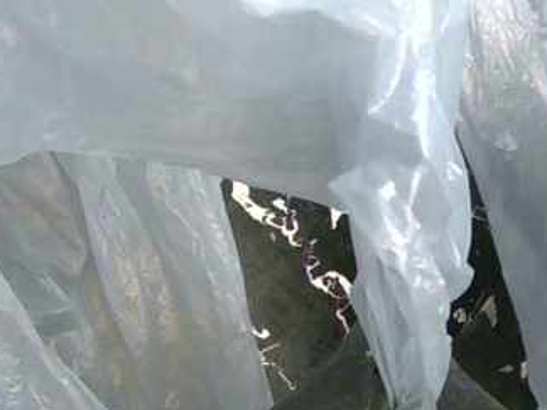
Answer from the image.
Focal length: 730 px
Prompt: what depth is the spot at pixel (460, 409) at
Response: It's about 8.7 cm away.

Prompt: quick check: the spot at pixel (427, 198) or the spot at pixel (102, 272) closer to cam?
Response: The closer one is the spot at pixel (427, 198).

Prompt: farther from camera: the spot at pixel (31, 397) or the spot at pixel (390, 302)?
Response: The farther one is the spot at pixel (31, 397).

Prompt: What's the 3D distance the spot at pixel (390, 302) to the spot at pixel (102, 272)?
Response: Best guess: 13.2 cm.

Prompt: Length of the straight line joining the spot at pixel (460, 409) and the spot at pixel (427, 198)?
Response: Around 3.6 cm.

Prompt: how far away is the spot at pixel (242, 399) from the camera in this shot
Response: It's roughly 23.3 cm from the lens.

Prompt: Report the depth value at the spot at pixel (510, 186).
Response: It's roughly 28.2 cm from the lens.

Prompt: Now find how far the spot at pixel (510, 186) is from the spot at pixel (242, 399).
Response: 13.4 cm

